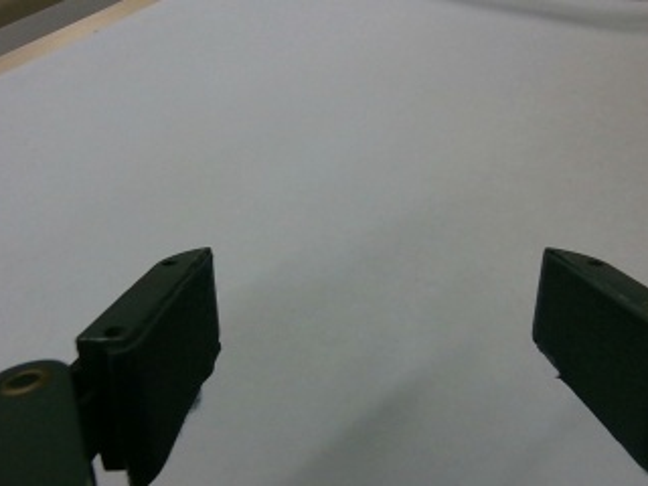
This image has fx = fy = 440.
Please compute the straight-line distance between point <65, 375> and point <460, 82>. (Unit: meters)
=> They're about 0.234 m apart.
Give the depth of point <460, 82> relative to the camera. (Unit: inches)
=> Maybe 9.4 in.
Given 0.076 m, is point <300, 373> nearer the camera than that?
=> no
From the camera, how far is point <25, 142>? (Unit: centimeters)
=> Depth: 28.4 cm.
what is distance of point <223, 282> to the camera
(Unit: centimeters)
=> Looks like 19.3 cm.
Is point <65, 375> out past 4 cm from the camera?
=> yes
